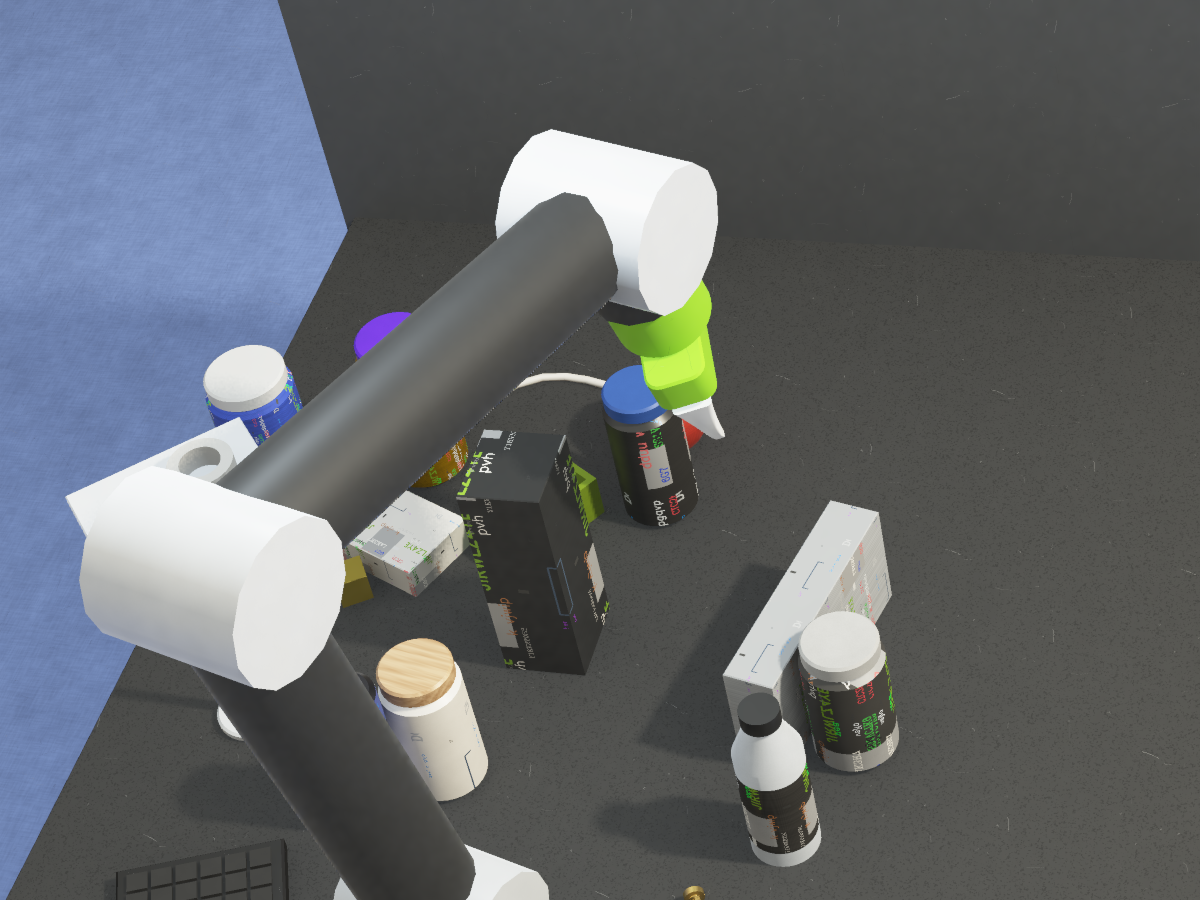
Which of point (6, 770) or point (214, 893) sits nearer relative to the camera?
point (214, 893)

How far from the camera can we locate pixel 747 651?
2.200 metres

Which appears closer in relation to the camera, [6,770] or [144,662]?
[144,662]

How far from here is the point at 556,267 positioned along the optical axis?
1935 mm

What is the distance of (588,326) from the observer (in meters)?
2.638

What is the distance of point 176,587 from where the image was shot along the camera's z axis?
1.690 metres

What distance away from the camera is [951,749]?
2222 mm

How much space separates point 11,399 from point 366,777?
1921mm

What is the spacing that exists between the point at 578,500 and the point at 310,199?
5.410ft

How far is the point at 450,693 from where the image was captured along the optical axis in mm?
2206

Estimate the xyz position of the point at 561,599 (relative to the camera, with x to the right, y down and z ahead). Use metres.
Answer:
(-0.029, 0.114, 2.281)

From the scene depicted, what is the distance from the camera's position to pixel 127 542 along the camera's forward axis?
67.32 inches

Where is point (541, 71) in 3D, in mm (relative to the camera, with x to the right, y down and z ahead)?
(-51, -330, 2616)

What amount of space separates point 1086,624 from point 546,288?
59.4 centimetres

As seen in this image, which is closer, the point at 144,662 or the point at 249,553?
the point at 249,553

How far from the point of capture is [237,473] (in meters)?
1.760

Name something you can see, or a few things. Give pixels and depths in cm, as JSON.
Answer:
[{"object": "jar", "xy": [847, 691], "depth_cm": 215.4}]

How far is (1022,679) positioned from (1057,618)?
0.217 feet
